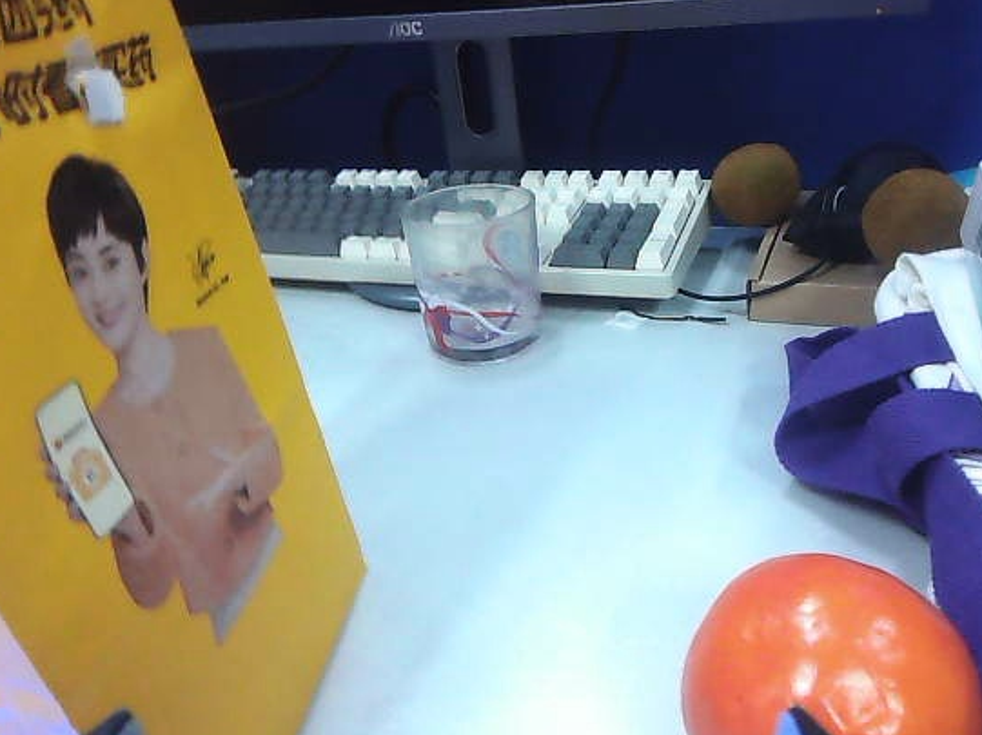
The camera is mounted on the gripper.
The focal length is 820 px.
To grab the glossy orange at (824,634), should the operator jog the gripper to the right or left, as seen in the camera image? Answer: right
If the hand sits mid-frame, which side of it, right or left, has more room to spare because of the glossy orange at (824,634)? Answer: left
